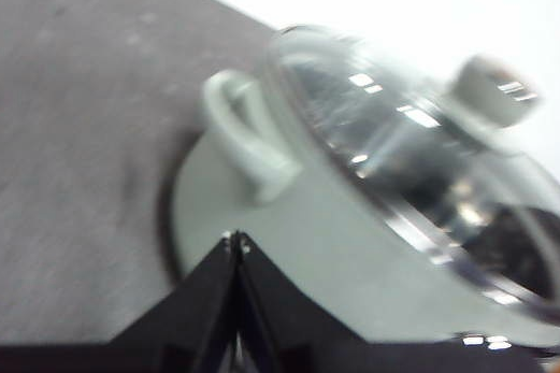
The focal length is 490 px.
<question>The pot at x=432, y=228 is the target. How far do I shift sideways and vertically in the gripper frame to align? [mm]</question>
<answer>82 millimetres right, 30 millimetres down</answer>
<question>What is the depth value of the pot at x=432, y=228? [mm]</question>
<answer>around 205 millimetres</answer>
